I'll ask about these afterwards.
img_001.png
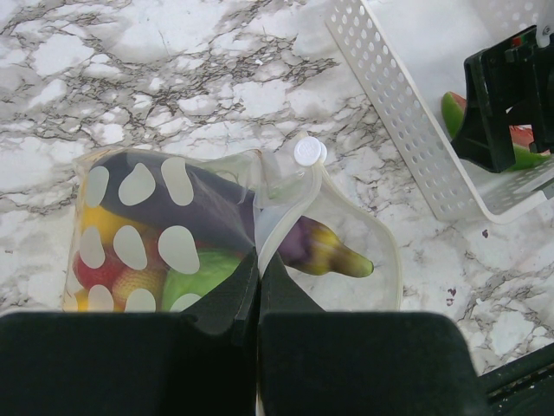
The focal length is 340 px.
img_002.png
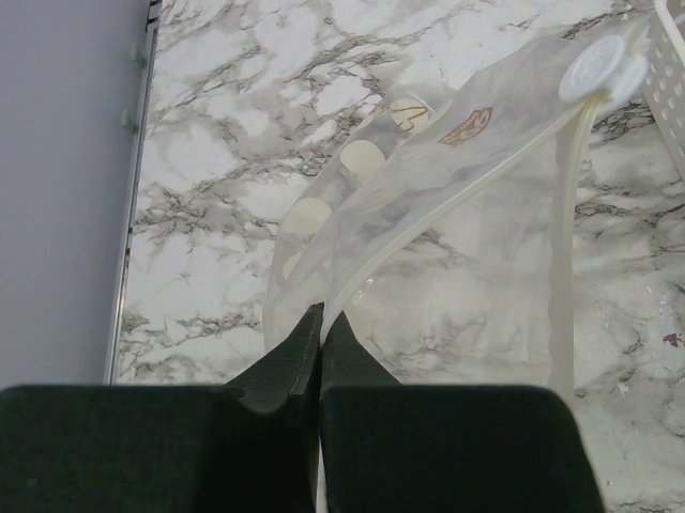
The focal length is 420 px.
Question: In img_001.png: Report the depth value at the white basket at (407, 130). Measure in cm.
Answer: 34.5

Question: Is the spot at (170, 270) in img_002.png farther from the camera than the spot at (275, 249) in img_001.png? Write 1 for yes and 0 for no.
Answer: 1

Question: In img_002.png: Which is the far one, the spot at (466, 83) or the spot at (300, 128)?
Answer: spot at (300, 128)

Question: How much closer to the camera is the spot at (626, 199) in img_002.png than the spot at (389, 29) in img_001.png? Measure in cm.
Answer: 9.0

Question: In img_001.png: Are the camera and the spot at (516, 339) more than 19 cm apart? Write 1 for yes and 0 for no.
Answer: 1

